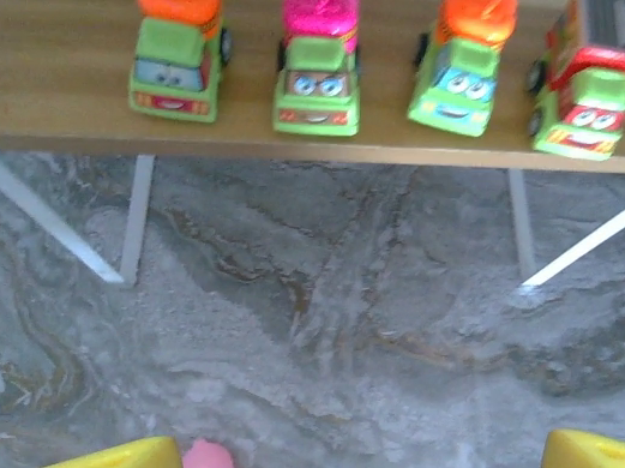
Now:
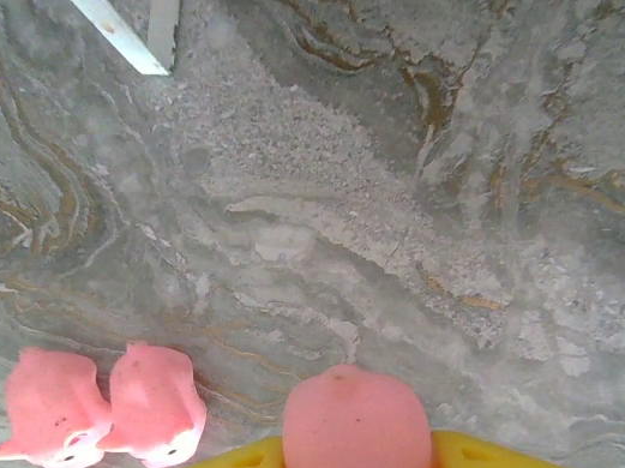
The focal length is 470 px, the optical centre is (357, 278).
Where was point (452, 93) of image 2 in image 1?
[309, 291]
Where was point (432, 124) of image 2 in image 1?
[298, 310]
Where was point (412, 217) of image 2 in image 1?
[287, 368]
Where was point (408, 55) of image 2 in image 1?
[282, 271]
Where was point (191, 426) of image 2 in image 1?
out of view
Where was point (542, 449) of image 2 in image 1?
out of view
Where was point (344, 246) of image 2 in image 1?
[245, 389]
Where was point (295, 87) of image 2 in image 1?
[214, 292]
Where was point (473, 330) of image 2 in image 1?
[329, 438]
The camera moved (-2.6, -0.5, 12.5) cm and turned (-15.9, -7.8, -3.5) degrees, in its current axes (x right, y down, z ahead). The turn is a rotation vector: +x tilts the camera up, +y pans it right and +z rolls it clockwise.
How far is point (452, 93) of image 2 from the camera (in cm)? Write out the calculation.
Match in image 1: (309, 291)
Lens distortion: small
With the camera's turn undone = (309, 291) rotated by (15.9, 7.8, 3.5) degrees = (376, 157)
Disparity in x = 376 − 452 = -76 px
Pixels from centre = 376 − 357 = 19 px
Depth = (focal length × move right − pixels from centre × move ahead) ÷ disparity = (470 × (-2.6) − 19 × 12.5) ÷ (-76) = (-1222 − 237.5) ÷ (-76) = -1459.5 ÷ (-76) = 19.2 cm
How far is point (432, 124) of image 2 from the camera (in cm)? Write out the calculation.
Match in image 1: (298, 310)
Lens distortion: small
With the camera's turn undone = (298, 310) rotated by (15.9, 7.8, 3.5) degrees = (364, 176)
Disparity in x = 364 − 432 = -68 px
Pixels from centre = 364 − 357 = 7 px
Depth = (focal length × move right − pixels from centre × move ahead) ÷ disparity = (470 × (-2.6) − 7 × 12.5) ÷ (-68) = (-1222 − 87.5) ÷ (-68) = -1309.5 ÷ (-68) = 19.3 cm
